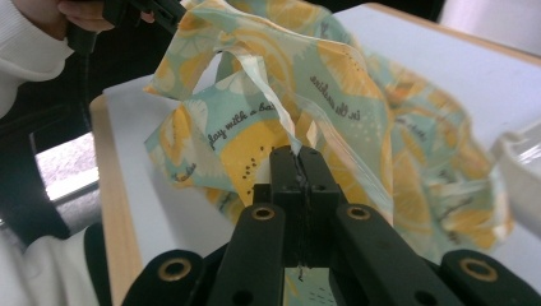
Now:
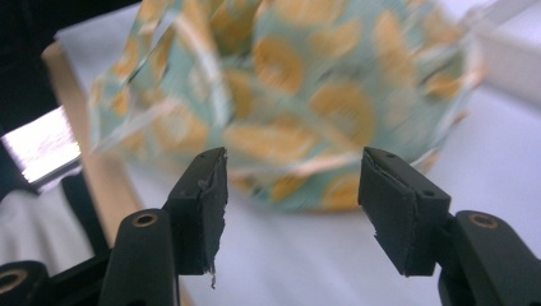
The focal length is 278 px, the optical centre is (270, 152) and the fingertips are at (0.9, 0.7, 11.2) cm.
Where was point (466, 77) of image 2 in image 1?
[497, 227]
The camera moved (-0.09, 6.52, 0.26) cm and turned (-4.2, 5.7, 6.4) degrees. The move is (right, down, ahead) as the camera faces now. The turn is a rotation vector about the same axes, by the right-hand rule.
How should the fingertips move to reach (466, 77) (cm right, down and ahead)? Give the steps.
In image 1: (497, 227)
Lens distortion: small
Without the rotation = (497, 227) rotated by (4.2, -5.7, -6.4) degrees = (457, 179)
Disparity in y = 179 − 77 = 102 px
Pixels from centre = 179 − 152 = 27 px
Depth = (focal length × move down − pixels from centre × move ahead) / disparity = (278 × 6.52 − 27 × 0.26) / 102 = (1812.56 − 7.02) / 102 = 1805.54 / 102 = 17.7 cm
Right of the camera ≈ 12.7 cm
Down from the camera ≈ -4.8 cm
Offset = (right, down, depth) − fingertips = (12.7, -4.8, 17.7) − (0.9, 0.7, 11.2) = (11.8, -5.5, 6.5) cm
Between the fingers? no
